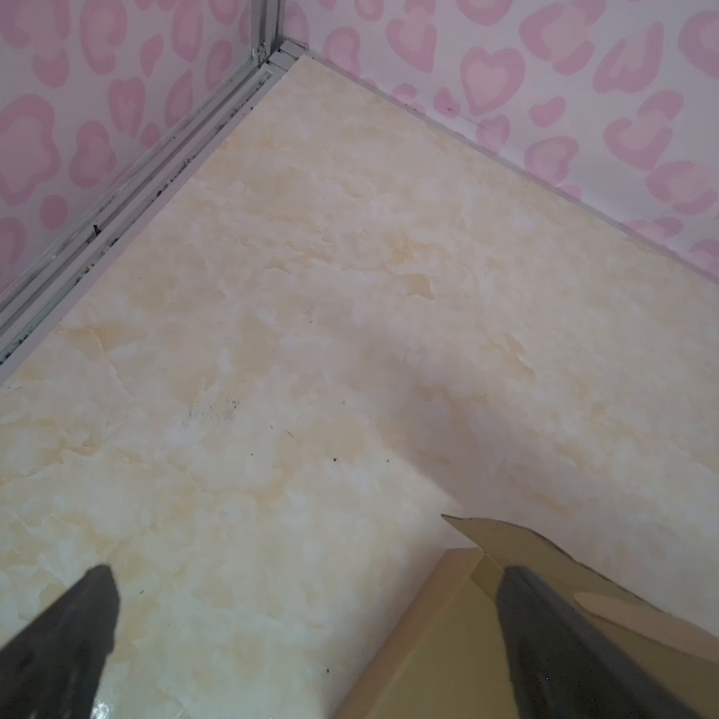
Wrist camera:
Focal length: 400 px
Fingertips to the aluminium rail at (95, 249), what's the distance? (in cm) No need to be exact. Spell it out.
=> forty centimetres
